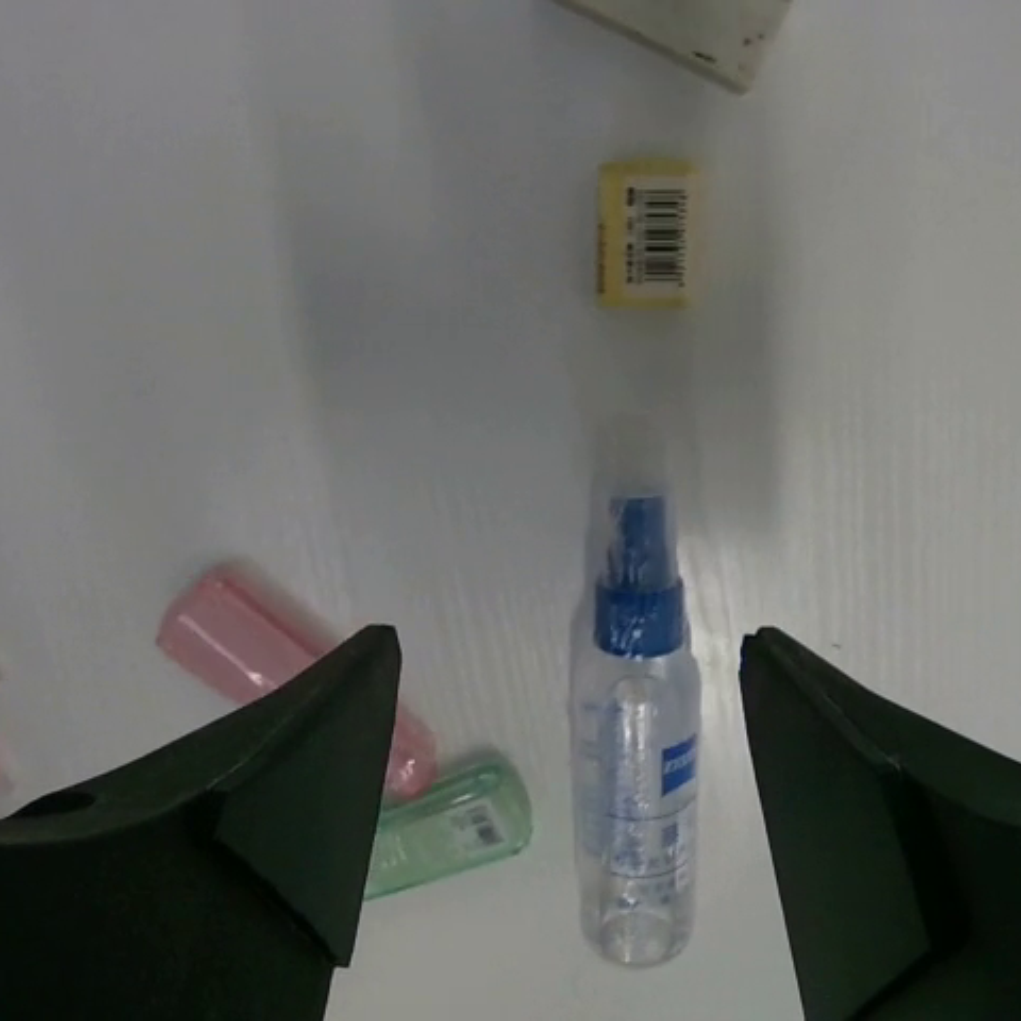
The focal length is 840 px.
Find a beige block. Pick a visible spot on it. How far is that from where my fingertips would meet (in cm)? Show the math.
Where the fingertips would meet: at (567, 642), depth ≈ 14.9 cm
Beige block: at (649, 230), depth ≈ 19.0 cm
Ahead = object depth - fingertip depth = 19.0 - 14.9 = 4.1 cm
Right of the fingertips ≈ 1.8 cm
Down from the fingertips ≈ -8.8 cm
Total distance = sqrt(ahead^2 + right^2 + down^2) = sqrt(4.1^2 + 1.8^2 + (-8.8)^2) = 9.9 cm
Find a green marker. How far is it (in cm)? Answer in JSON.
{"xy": [447, 822], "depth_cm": 23.6}
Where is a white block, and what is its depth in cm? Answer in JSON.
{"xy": [690, 30], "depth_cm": 18.0}
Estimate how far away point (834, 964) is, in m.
0.098
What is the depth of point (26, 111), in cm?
19.7
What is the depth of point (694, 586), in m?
0.225
